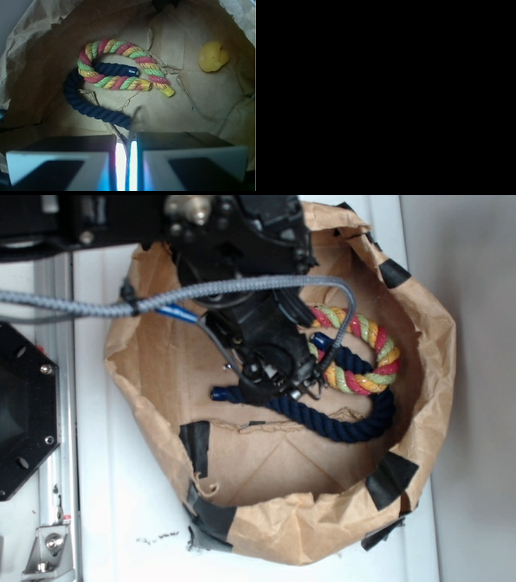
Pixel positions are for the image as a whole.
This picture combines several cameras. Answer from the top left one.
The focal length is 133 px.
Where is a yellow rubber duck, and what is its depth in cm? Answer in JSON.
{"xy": [213, 56], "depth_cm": 14.0}
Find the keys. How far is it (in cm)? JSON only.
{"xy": [137, 116], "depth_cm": 18.2}
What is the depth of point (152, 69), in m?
0.165
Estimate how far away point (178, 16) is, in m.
0.161
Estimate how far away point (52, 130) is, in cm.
20.4
